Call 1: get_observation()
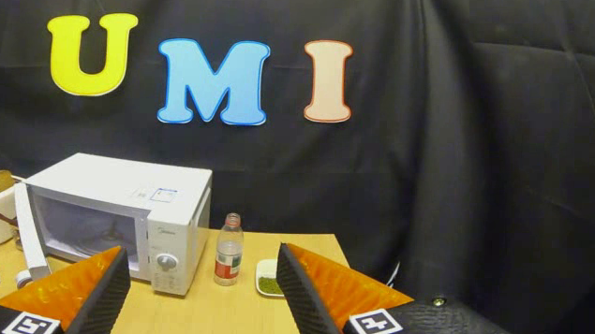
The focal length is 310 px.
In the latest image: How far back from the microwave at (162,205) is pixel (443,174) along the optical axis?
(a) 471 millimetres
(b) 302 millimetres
b
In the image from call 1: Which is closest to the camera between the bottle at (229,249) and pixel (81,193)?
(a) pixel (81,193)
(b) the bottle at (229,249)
a
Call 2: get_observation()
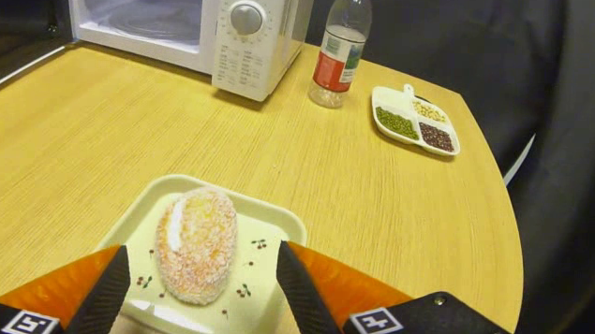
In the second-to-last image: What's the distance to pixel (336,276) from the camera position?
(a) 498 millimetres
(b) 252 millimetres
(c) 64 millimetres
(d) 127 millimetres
d
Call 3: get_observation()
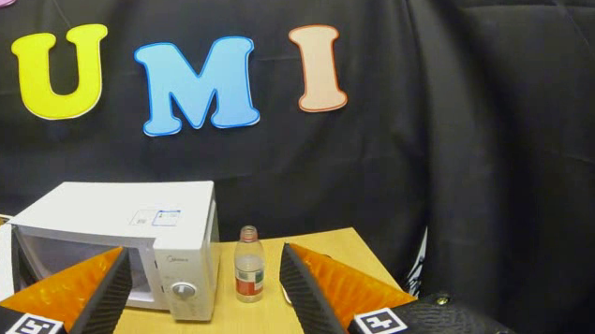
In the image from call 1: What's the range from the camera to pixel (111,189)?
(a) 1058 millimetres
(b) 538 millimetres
b
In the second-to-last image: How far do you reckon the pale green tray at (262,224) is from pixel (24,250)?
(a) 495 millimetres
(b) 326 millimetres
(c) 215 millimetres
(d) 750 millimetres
c
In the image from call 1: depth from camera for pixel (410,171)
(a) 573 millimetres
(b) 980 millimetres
b
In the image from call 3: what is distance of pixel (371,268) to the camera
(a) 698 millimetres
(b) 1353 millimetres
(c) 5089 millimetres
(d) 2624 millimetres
a
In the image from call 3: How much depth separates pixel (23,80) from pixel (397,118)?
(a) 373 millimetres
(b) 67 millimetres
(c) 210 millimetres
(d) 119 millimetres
a
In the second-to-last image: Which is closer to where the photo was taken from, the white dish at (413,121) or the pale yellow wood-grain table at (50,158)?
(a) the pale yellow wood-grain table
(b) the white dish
a
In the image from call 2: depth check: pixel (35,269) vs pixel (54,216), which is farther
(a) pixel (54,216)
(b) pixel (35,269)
a
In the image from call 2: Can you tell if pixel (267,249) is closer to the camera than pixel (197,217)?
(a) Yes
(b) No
b
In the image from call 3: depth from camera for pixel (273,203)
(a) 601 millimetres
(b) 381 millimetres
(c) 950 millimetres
c
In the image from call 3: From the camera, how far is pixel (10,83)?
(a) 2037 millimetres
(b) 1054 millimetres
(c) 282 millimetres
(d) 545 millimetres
d
